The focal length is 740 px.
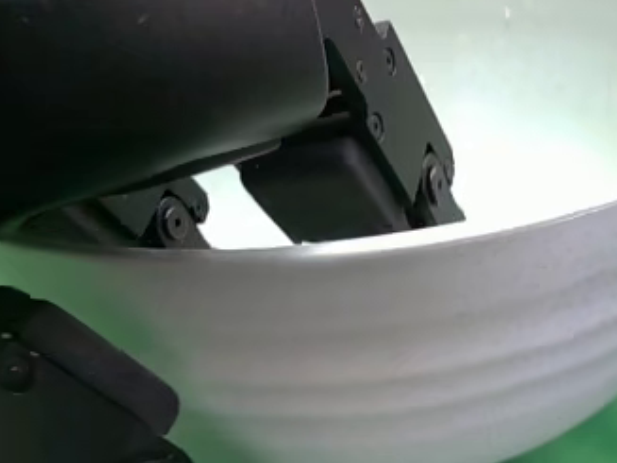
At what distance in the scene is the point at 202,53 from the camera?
0.223 ft

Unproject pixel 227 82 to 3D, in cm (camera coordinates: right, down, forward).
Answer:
(-0.7, -1.3, 7.0)

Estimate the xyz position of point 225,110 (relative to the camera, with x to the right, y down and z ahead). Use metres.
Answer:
(-0.008, -0.011, 0.071)

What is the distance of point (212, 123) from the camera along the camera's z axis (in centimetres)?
7.0

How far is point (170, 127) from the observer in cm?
6.7

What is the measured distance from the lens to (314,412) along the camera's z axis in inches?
4.80

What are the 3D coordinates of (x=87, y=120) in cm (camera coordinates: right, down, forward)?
(-1.8, -0.9, 6.1)

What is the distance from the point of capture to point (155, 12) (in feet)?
0.213

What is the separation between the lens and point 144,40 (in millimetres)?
64

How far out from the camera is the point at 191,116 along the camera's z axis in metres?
0.068

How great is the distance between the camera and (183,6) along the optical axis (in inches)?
2.62

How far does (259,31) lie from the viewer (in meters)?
0.072
